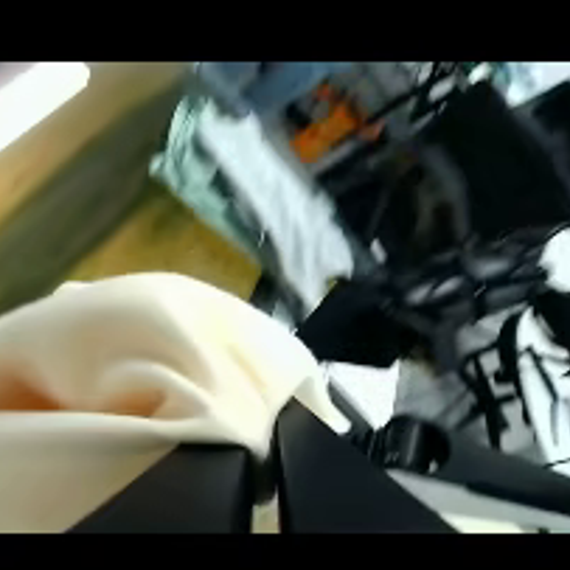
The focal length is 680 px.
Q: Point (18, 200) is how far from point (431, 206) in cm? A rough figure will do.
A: Looks like 111 centimetres.
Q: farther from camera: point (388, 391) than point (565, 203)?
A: nope
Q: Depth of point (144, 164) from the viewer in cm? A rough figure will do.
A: Depth: 80 centimetres.
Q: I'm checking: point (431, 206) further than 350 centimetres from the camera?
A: nope
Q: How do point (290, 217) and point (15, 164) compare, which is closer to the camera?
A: Point (15, 164).
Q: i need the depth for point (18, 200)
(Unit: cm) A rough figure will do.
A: The camera is 63 centimetres from point (18, 200).
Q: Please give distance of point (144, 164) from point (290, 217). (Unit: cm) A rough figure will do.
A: Estimated: 21 centimetres.
